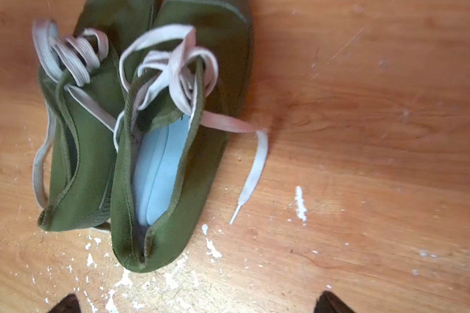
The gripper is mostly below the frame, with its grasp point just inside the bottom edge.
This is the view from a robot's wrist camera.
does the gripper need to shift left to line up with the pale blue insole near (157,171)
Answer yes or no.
yes
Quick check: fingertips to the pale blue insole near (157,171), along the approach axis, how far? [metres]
Along where the gripper points, the separation between its tips and the pale blue insole near (157,171) is 0.120 m.
